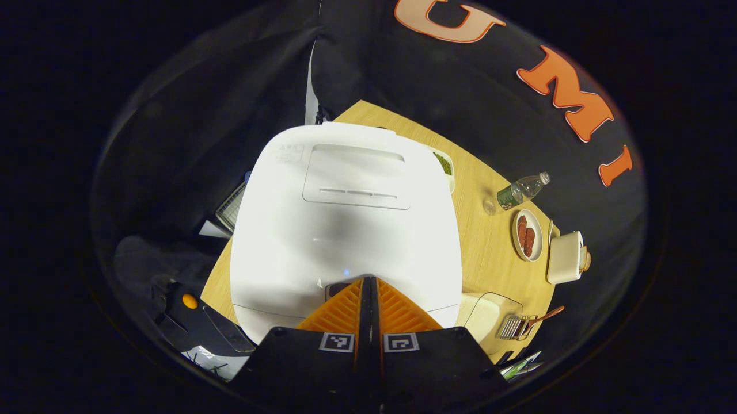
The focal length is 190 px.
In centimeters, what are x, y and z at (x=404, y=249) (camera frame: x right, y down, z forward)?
(3.1, 4.0, 15.5)

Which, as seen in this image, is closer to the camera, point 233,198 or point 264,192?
point 264,192

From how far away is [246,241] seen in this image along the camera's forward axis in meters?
0.127

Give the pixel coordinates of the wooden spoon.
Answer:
(547,315)

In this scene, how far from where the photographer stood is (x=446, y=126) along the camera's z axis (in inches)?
21.42

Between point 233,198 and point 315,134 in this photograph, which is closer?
point 315,134

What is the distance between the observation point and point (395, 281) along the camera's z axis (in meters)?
0.141

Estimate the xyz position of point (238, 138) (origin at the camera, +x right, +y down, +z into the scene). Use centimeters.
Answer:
(-53.7, -32.7, 56.6)

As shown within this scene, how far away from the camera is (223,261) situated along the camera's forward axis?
23.1 cm

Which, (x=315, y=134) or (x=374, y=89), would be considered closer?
(x=315, y=134)

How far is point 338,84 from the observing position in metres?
0.630

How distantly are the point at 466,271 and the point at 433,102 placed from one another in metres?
0.573

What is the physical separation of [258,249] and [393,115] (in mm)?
588

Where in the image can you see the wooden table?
(483, 253)

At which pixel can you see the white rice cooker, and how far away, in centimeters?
[345,219], 15.6 centimeters

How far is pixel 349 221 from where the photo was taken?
155 millimetres

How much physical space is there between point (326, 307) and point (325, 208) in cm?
9.3

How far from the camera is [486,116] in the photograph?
41.8 centimetres

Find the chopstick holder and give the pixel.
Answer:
(514, 326)

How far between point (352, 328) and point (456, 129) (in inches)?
26.32

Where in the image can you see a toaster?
(565, 256)

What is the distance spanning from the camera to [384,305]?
3.93 inches

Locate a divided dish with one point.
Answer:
(444, 165)
